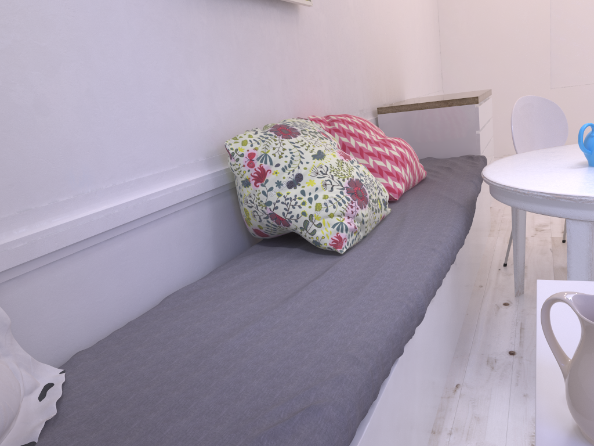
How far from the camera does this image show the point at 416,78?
485 centimetres

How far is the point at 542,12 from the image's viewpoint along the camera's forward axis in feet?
18.1

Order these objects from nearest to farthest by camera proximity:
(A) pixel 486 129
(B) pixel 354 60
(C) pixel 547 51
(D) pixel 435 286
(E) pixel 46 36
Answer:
(E) pixel 46 36
(D) pixel 435 286
(B) pixel 354 60
(A) pixel 486 129
(C) pixel 547 51

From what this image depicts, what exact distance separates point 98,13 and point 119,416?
1.01 m

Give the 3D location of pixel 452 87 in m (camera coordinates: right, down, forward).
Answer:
(1.84, -1.59, 6.08)

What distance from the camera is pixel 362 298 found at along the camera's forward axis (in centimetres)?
129

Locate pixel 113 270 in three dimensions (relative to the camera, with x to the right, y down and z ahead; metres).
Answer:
(-0.49, 0.13, 1.39)

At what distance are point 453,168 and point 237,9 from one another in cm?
154

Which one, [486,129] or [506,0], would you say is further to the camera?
[506,0]

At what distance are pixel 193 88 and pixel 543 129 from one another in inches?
75.0

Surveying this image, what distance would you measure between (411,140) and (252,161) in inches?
78.8

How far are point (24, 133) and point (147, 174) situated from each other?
0.40 metres

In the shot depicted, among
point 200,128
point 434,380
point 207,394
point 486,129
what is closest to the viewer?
point 207,394

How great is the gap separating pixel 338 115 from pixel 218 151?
791mm

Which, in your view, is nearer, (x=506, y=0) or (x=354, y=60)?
(x=354, y=60)

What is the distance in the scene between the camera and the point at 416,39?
16.0ft

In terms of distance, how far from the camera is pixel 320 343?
3.60ft

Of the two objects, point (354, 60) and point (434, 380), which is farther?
point (354, 60)

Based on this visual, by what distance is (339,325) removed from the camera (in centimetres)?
116

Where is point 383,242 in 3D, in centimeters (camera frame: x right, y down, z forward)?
(29, 7, 173)

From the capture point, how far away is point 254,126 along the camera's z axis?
6.84 feet

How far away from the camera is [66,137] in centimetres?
126

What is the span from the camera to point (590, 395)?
497 millimetres
